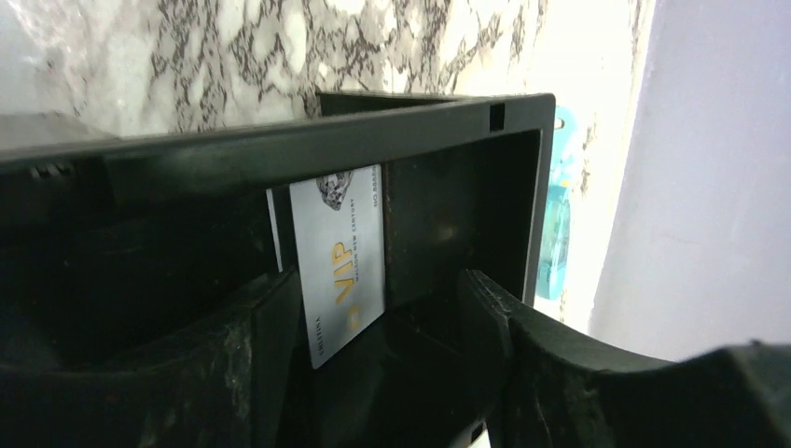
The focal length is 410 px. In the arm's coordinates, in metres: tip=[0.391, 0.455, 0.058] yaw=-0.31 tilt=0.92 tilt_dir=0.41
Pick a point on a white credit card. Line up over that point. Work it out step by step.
White credit card: pixel (336, 201)
Going straight down, the gripper lands at: (331, 254)
Error right in the picture ~ 0.004 m
Error up in the picture ~ 0.022 m
Picture right, in the arm's axes = (cos(yaw), sin(yaw)) = (cos(-0.31), sin(-0.31)) = (0.952, -0.305)
Picture up, in the arm's axes = (-sin(yaw), cos(yaw)) = (0.305, 0.952)
Move = error right * picture right + error up * picture up = 0.004 * (0.952, -0.305) + 0.022 * (0.305, 0.952) = (0.011, 0.020) m
New position = tip + move = (0.391, 0.455) + (0.011, 0.020) = (0.402, 0.475) m
Distance to move = sqrt(0.011**2 + 0.020**2) = 0.023 m
Lined up to begin with (within 0.02 m)? 0.023 >= 0.02, so no
